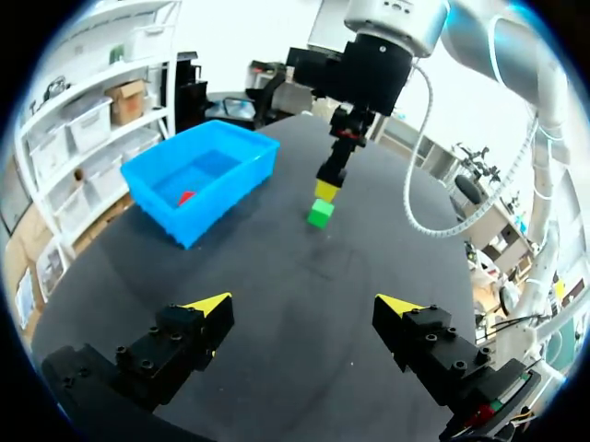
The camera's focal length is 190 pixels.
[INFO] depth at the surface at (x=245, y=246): 24.8 cm
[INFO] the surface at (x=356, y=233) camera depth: 32.4 cm
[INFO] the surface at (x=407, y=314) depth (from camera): 7.1 cm
